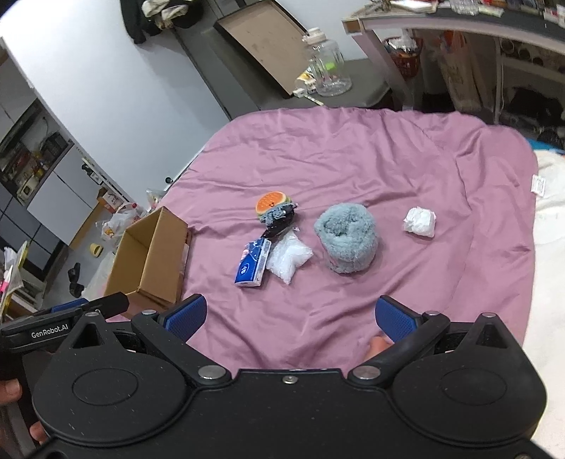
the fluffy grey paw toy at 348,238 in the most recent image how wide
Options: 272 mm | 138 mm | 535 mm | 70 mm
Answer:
70 mm
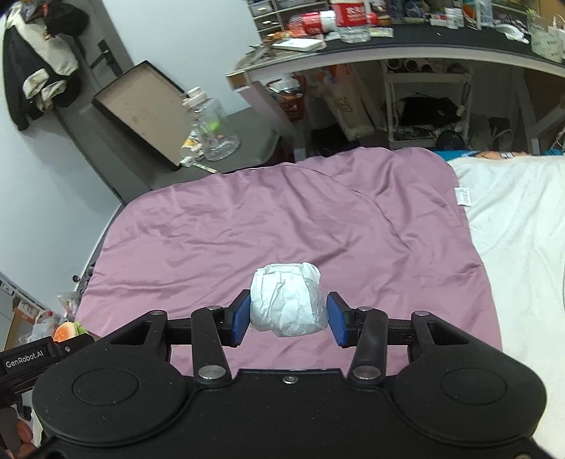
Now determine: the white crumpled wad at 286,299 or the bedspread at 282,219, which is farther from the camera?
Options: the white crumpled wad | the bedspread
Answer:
the bedspread
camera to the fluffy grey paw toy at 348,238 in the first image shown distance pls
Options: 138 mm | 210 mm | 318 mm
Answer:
318 mm
